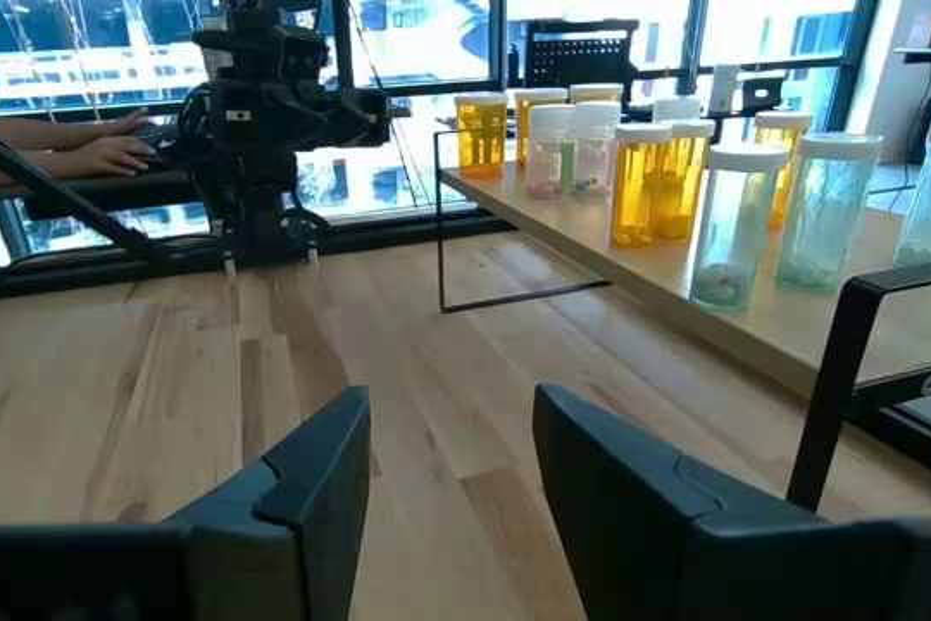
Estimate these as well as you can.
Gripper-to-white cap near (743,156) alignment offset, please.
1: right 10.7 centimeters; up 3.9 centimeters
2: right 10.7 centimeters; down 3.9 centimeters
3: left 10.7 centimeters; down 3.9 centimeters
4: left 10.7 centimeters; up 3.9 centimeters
1
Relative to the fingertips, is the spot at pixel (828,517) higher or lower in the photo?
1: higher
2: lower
2
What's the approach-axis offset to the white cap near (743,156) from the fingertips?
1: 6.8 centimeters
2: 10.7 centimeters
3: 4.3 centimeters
2
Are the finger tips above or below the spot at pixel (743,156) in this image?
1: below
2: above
1
